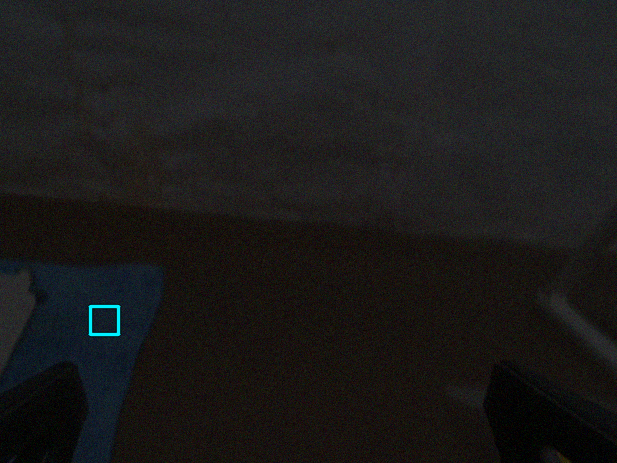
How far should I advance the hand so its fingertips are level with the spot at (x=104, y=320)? Measured along the approach axis, the fingertips are short of the spot at (x=104, y=320) by 21.9 cm.
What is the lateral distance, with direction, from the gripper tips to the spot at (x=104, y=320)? The side offset from the fingertips to the spot at (x=104, y=320) works out to 16.9 cm left.
